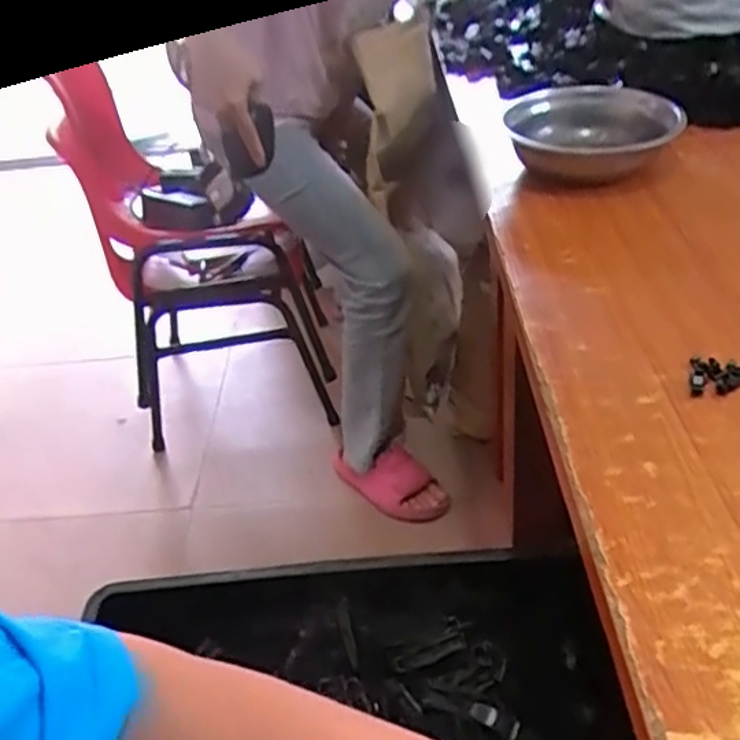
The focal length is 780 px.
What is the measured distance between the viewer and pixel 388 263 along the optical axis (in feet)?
3.726

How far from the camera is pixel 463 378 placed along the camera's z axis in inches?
59.22

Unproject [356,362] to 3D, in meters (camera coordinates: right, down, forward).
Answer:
(-0.022, -0.013, 1.318)

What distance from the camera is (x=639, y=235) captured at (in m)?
0.768

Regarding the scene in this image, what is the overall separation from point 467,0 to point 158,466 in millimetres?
1142

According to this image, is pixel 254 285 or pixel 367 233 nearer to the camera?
pixel 367 233

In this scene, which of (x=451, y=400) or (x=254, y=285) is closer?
(x=254, y=285)

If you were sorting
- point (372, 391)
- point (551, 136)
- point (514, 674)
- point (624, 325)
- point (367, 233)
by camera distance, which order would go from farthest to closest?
point (372, 391), point (367, 233), point (551, 136), point (514, 674), point (624, 325)

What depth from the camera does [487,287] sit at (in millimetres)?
1249

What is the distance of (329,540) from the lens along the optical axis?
53.35 inches

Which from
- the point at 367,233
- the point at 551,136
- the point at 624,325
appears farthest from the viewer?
the point at 367,233

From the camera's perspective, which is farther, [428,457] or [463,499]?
[428,457]

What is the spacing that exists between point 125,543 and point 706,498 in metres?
1.168

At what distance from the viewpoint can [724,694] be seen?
38.8 centimetres

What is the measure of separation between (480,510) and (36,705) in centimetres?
108.0

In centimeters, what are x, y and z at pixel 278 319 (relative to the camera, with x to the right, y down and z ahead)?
(-16.3, -8.9, 139.1)

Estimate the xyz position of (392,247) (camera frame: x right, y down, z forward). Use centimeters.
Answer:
(3.2, -17.3, 110.2)

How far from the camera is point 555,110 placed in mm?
969

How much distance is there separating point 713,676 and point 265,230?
1.086 metres

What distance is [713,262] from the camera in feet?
2.331

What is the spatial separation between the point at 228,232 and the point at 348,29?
0.377 meters

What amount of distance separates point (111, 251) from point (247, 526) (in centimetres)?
55.7

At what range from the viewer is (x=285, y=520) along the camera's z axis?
138.5cm
